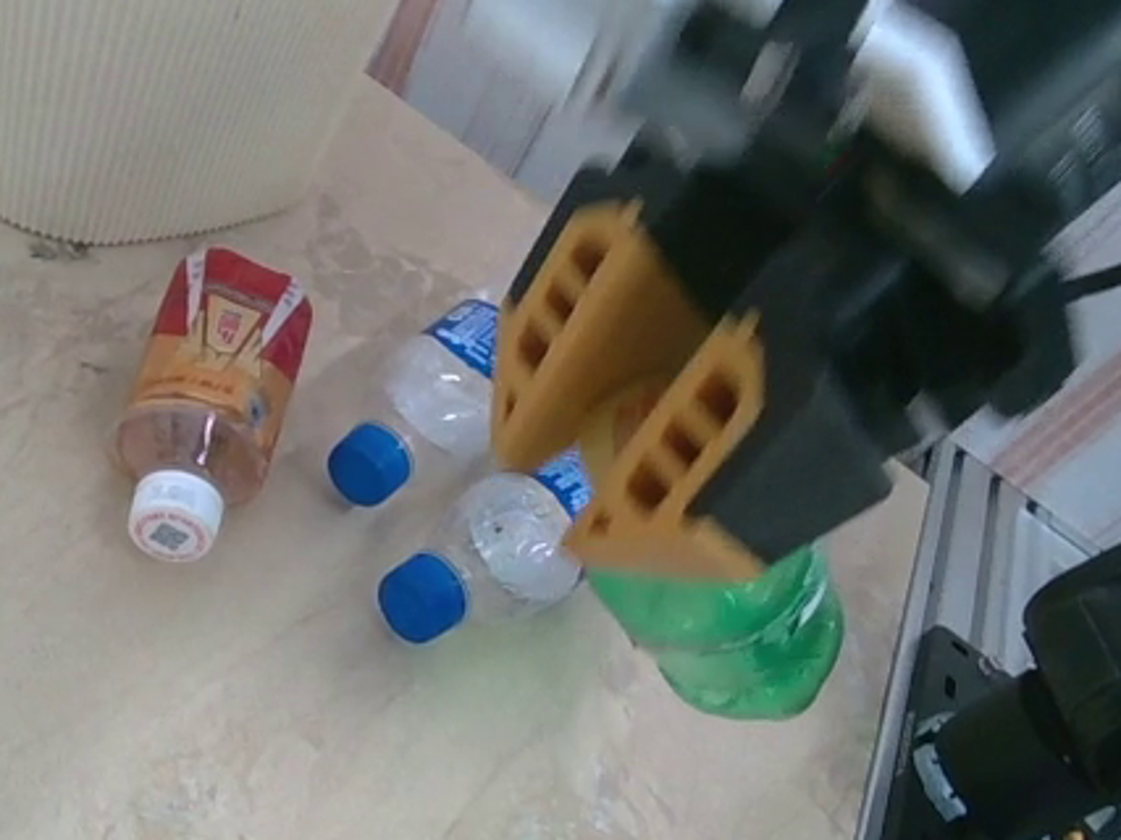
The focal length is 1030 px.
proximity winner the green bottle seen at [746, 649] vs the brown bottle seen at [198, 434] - The green bottle.
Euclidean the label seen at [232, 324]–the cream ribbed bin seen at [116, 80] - 11 centimeters.
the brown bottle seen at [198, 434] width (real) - 5 centimeters.
